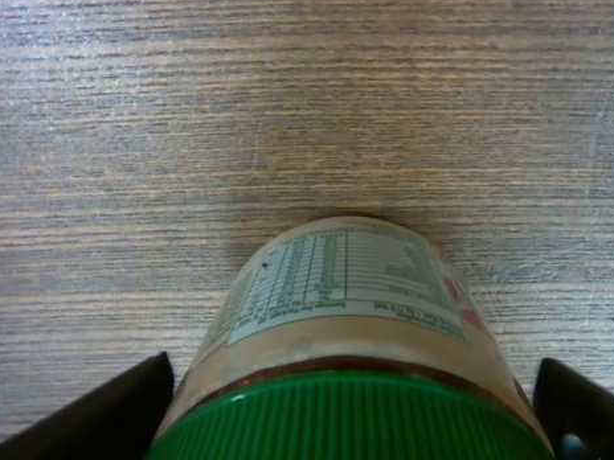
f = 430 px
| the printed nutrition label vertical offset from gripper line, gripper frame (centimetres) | 3 up |
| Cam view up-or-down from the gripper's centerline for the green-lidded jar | up |
